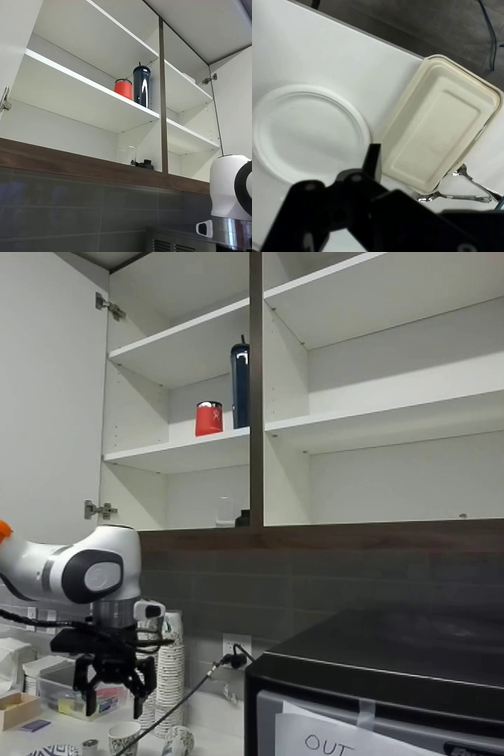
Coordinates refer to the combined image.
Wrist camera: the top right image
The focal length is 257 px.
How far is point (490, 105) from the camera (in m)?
0.401
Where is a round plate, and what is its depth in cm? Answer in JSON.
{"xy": [308, 133], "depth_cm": 49.4}
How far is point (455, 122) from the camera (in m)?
0.409
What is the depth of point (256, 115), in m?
0.464
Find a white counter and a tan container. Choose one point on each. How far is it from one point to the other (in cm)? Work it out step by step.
White counter: pixel (322, 52), depth ≈ 43.4 cm
Tan container: pixel (432, 129), depth ≈ 41.4 cm
Offset in the image plane ≈ 22.5 cm
Depth offset = 43.4 − 41.4 = 2.0 cm
Distance = √(offset in the image plane² + depth offset²) = √(22.5² + 2.0²) = 22.6 cm
